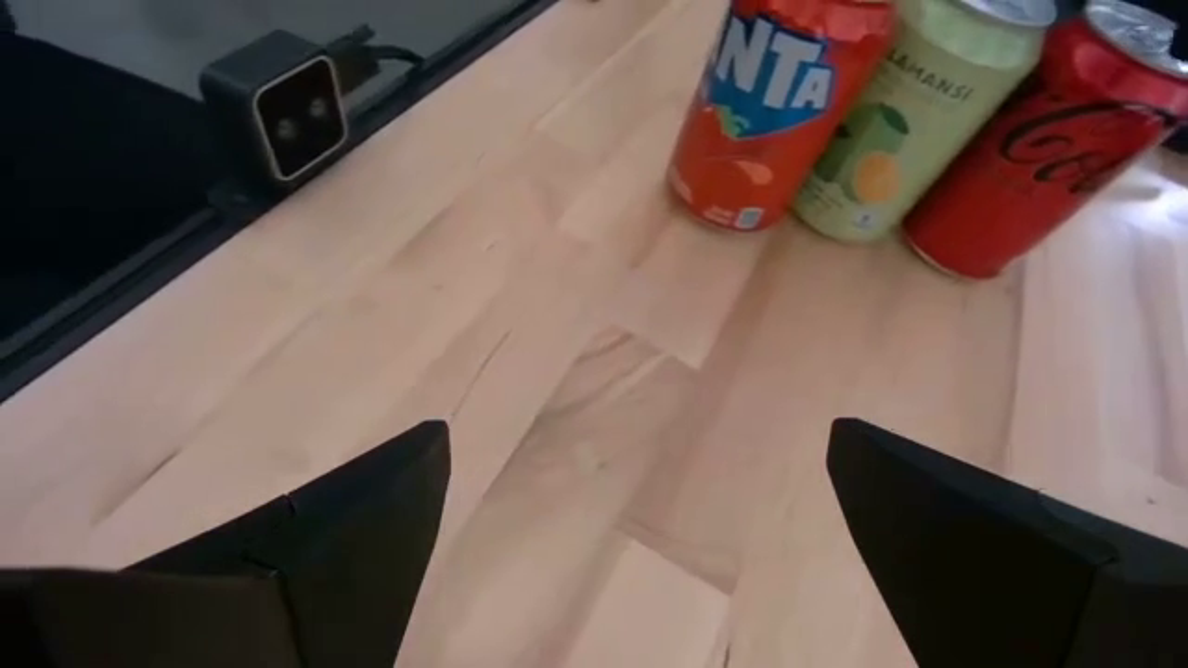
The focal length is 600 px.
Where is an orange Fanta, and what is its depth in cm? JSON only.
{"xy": [799, 54], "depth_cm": 22.6}
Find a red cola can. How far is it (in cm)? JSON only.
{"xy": [1096, 108], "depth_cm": 24.1}
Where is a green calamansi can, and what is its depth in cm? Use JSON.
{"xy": [962, 56], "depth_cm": 23.4}
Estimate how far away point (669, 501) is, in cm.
22.4
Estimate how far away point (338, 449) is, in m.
0.211
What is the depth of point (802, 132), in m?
0.254
